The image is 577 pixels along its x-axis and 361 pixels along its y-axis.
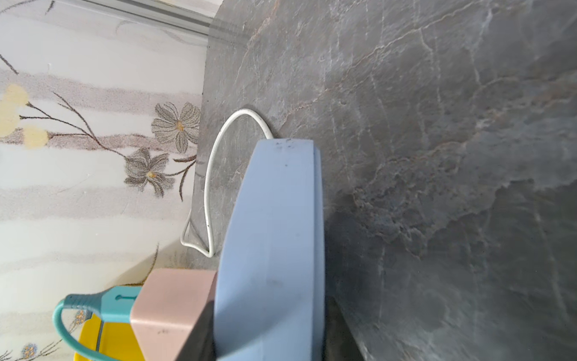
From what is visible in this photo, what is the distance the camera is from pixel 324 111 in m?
0.182

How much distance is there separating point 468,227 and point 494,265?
0.041 feet

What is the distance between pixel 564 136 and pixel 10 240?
2.250 ft

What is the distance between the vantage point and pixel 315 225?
8.2 cm

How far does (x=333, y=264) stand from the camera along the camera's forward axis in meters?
0.167

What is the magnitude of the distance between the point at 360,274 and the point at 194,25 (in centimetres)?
58.8

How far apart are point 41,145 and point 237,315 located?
60.1cm

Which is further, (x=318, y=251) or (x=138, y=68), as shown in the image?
(x=138, y=68)

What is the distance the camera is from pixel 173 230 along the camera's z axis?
0.605m

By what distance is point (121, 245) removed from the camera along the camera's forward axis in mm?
559

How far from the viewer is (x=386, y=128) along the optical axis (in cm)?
13.7

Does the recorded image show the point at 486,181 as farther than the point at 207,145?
No

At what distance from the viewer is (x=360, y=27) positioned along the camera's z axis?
156mm

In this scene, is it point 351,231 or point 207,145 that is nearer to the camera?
point 351,231

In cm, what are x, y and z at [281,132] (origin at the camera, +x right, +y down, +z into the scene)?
(-0.7, -3.7, 23.3)

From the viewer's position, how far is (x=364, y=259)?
146mm

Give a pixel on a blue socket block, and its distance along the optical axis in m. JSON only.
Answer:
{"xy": [272, 239], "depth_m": 0.080}

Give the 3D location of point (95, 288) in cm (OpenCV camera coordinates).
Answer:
(-37.0, 19.0, 54.1)
